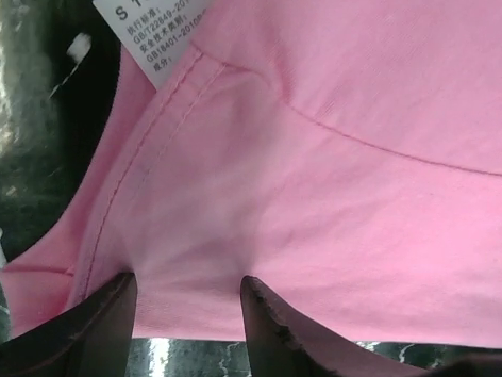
**Cropping away the half of the image with the white size tag at (x=152, y=12), which half would be kept, left or right? Format: JSON**
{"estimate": "right"}

**Would the white size tag at (x=152, y=12) be cut away before the middle if you cropped the photo bit by bit from its right side? Format: JSON**
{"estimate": "no"}

